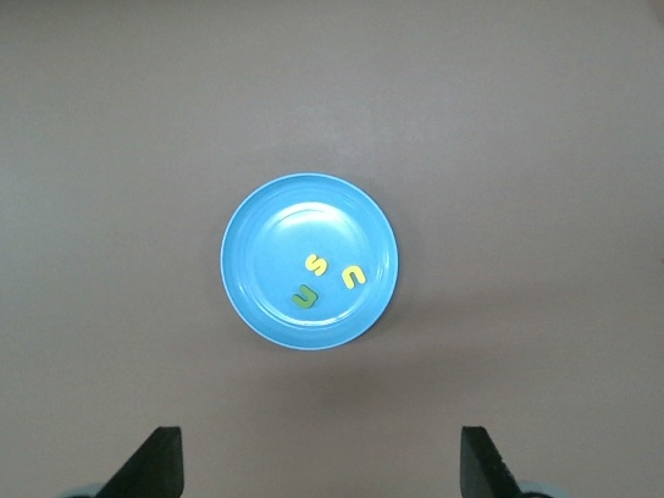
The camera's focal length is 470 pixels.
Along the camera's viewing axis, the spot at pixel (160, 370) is 57.7 centimeters out.
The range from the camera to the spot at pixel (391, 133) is 53.4 centimeters.
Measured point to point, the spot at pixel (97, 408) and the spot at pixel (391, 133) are 48.6 centimeters apart.
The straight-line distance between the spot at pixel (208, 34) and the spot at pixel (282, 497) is 55.5 centimeters.
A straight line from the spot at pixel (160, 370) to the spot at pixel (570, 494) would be 51.7 centimeters long.
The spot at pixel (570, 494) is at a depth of 54.7 centimeters.
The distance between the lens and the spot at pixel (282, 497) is 57.6 centimeters.
